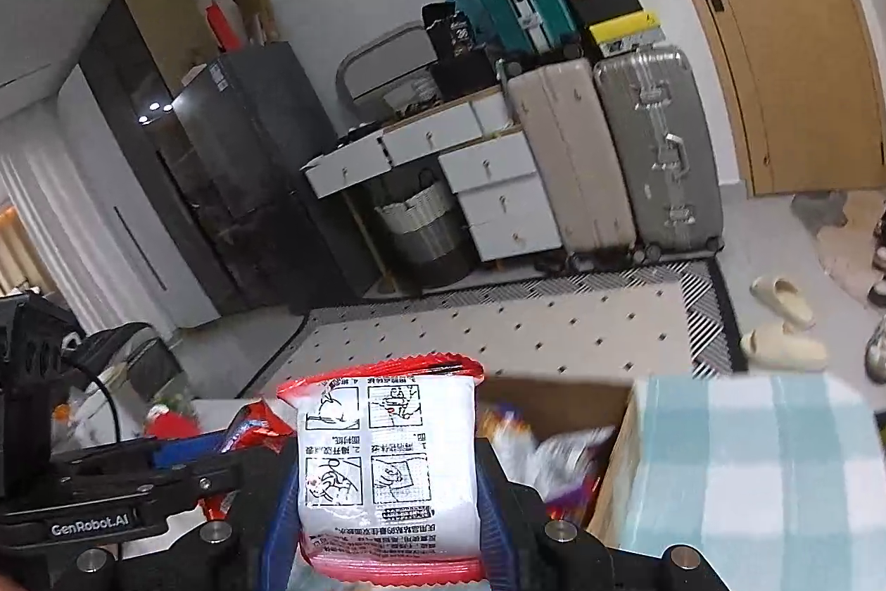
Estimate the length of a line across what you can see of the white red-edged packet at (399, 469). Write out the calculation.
Actual size: about 4.3 cm
Endpoints: (297, 470), (475, 469)
Size in pixels = sqrt((475 - 297)^2 + (470 - 469)^2) = 178 px
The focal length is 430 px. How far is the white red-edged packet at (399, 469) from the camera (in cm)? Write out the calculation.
Distance = focal length * actual size / size in pixels = 430 * 4.3 / 178 = 10.4 cm
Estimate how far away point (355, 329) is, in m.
2.183
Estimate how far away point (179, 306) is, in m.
3.464
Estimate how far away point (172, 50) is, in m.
2.012
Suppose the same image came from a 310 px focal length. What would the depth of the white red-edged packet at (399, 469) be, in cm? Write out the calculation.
Distance = focal length * actual size / size in pixels = 310 * 4.3 / 178 = 7.5 cm
